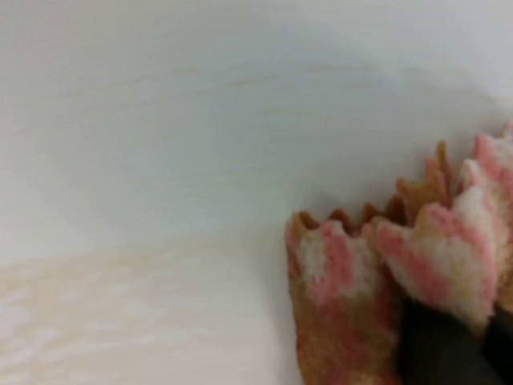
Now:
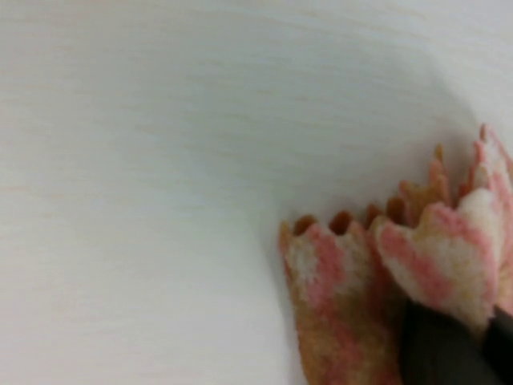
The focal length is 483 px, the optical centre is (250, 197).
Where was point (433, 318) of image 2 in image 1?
on the gripper
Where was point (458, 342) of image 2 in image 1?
on the gripper
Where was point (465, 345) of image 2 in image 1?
on the gripper
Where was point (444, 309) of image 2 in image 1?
on the gripper
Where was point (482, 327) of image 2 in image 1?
on the gripper
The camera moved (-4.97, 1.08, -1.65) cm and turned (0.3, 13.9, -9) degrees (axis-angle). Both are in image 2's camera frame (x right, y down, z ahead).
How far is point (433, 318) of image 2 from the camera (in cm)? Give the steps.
In image 1: it moves with the camera, so can't triangulate
Depth by eye ~ 10.2 cm
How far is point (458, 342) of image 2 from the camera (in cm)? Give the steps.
In image 1: it moves with the camera, so can't triangulate
Depth by eye ~ 9.0 cm
